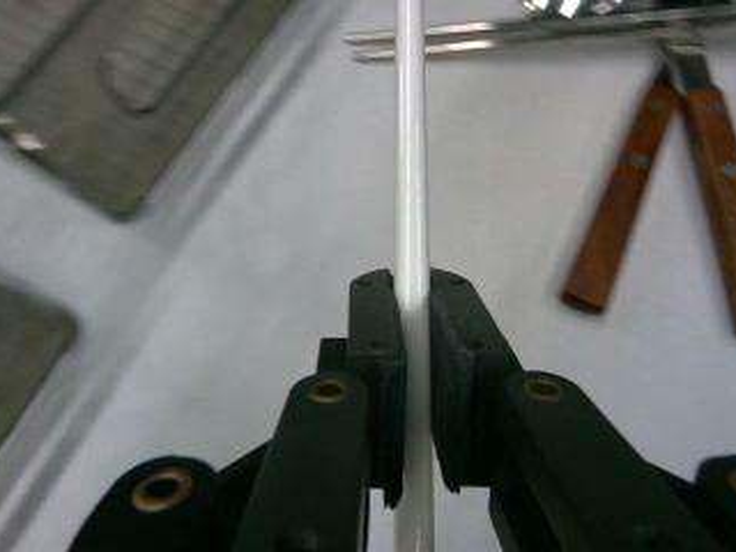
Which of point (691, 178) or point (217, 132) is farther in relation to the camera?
point (217, 132)

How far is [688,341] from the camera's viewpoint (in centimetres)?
17.5

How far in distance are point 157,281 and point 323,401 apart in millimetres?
151

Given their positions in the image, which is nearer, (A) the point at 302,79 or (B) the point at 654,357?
(B) the point at 654,357

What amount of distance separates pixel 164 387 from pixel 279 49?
15.5 cm

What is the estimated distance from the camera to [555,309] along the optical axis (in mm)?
182

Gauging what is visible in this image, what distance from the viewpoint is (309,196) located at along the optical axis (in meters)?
0.204

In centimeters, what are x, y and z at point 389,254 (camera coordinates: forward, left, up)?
(19.3, -0.8, 0.8)

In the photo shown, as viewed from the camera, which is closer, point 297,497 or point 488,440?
point 297,497

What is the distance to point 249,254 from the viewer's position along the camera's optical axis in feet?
0.651

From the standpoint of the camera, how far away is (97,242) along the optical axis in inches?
8.06

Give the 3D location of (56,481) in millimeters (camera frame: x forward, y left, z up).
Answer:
(177, 112, -74)

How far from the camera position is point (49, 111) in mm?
148

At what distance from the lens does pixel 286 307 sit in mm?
190

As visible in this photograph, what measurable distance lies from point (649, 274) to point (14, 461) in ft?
0.795

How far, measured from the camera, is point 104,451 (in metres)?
0.179

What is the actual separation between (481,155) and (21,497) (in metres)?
0.215
